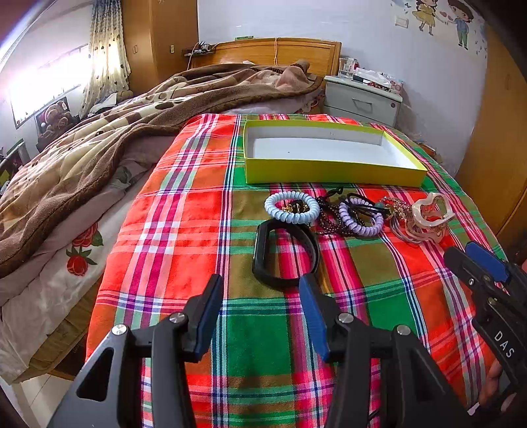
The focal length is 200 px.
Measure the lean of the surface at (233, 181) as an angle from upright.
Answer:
90°
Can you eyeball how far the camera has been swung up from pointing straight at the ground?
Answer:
46°
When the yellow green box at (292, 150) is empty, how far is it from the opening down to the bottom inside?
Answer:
1.2 inches
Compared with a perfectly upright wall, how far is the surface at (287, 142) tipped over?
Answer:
89°
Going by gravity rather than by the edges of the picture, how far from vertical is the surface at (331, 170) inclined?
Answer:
3°
